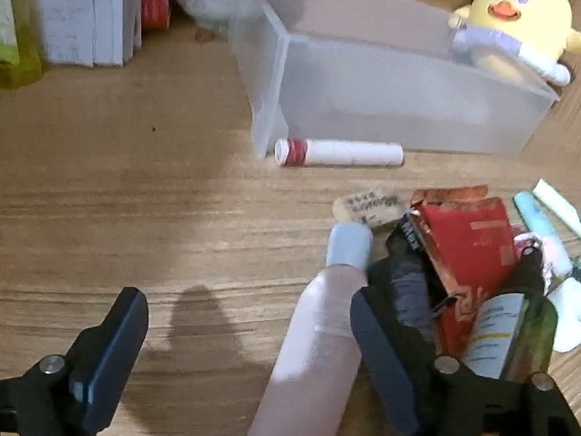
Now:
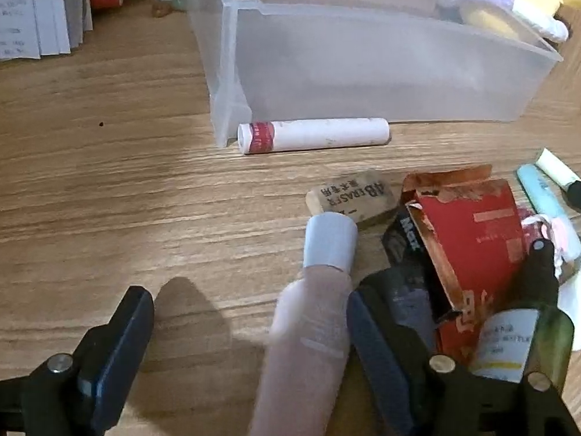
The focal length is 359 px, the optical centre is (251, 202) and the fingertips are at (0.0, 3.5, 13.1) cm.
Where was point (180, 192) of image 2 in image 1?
[224, 191]
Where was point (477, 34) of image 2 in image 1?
[484, 75]
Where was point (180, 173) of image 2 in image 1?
[223, 176]
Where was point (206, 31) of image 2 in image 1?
[248, 58]
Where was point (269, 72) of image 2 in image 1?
[306, 97]
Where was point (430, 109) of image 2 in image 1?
[440, 140]
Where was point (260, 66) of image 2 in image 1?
[299, 91]
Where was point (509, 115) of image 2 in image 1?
[510, 150]
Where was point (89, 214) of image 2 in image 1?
[142, 201]
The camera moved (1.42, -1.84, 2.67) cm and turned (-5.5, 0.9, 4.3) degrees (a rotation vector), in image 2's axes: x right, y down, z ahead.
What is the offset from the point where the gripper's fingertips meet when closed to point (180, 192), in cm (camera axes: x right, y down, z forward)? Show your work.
Match in image 1: (224, 191)
Lens distortion: small
Corrected for the turn = (224, 191) rotated by (5.5, -0.9, -4.3) degrees = (216, 159)
Disparity in x = 216 - 180 = 36 px
Pixels from centre = 216 - 251 = -35 px
Depth = (focal length * move right - pixels from centre * move ahead) / disparity = (359 * 1.42 - (-35) * 2.67) / 36 = (509.78 - (-93.45)) / 36 = 603.23 / 36 = 16.8 cm
Right of the camera = (x - centre x) * depth / focal length = (180 - 251) * 16.8 / 359 = -3.3 cm
Down from the camera = (y - centre y) * depth / focal length = (192 - 202) * 16.8 / 359 = -0.5 cm
From the fingertips = (right, down, depth) - fingertips = (-3.3, -0.5, 16.8) - (0.0, 3.5, 13.1) = (-3.3, -4.0, 3.7) cm
Would the fingertips close on that exact spot? no
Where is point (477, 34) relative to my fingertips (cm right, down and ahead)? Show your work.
Match in image 1: (484, 75)
Lens distortion: too large to triangulate
Estimated depth ~ 15.3 cm
Right of the camera ~ 12.5 cm
Down from the camera ~ -9.3 cm
From the fingertips = (right, down, depth) - fingertips = (12.5, -9.3, 15.3) - (0.0, 3.5, 13.1) = (12.5, -12.8, 2.2) cm
Would the fingertips close on that exact spot? no
